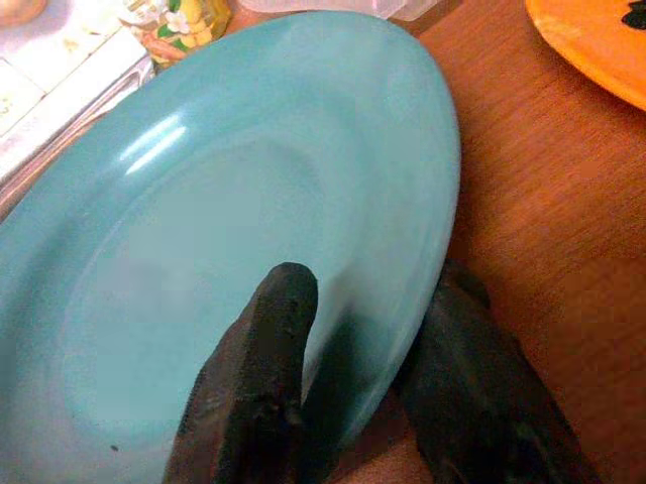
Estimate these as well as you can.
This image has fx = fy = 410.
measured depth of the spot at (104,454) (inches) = 5
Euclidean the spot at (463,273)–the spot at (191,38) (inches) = 13
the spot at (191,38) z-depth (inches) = 13
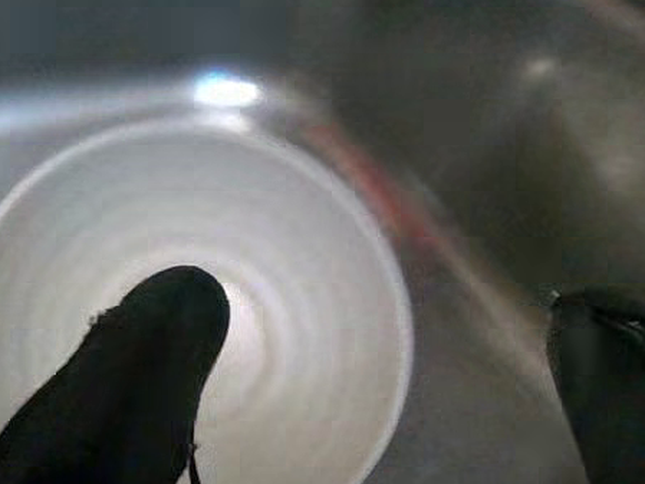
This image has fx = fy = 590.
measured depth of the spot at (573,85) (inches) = 10
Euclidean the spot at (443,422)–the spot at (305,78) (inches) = 9
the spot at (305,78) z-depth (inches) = 14
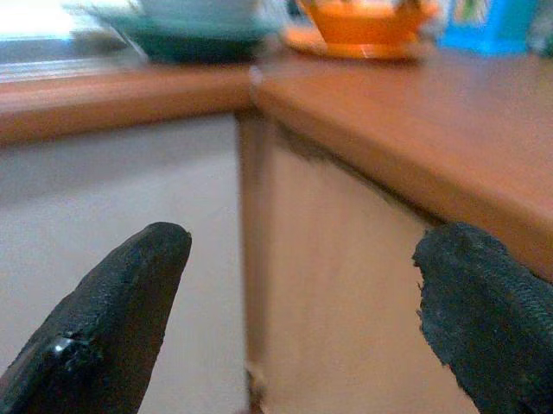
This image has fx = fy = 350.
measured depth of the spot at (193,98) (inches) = 14
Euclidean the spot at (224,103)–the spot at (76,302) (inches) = 13
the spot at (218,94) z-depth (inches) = 14
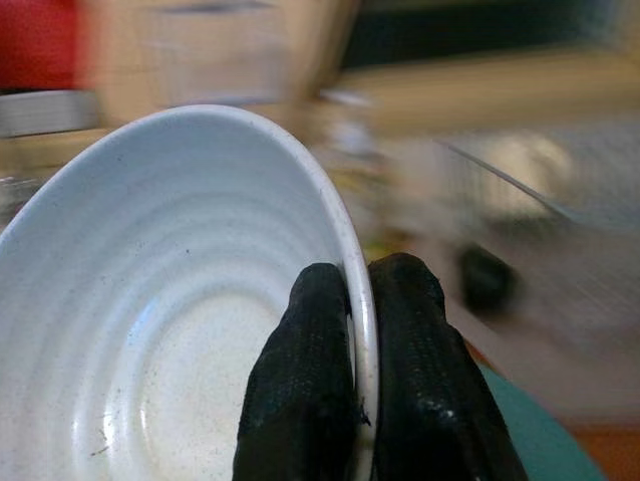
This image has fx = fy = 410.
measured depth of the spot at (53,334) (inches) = 6
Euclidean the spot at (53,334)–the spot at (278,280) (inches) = 4
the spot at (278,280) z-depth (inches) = 5
